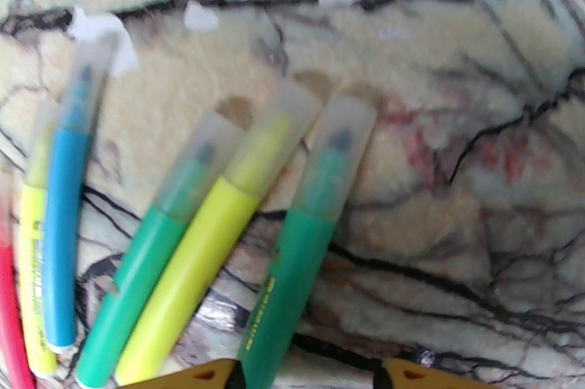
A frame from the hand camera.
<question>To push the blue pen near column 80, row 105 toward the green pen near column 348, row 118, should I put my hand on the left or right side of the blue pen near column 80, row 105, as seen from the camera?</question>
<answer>left</answer>
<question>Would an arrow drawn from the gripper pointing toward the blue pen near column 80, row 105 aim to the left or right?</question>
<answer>left</answer>
